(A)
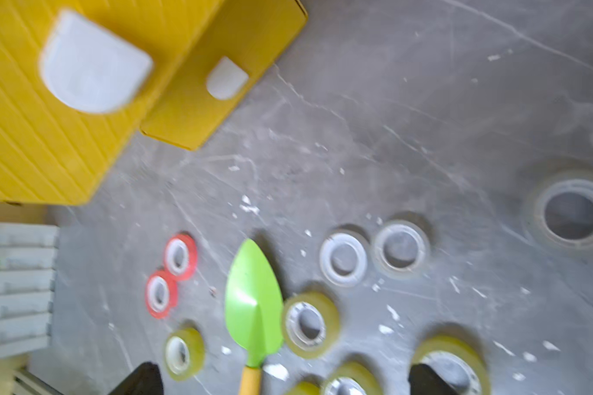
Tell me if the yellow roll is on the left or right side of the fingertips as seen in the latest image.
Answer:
Left
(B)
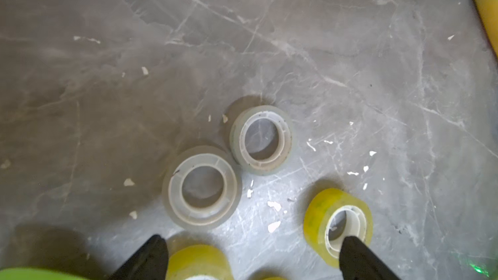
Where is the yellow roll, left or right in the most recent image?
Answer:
Right
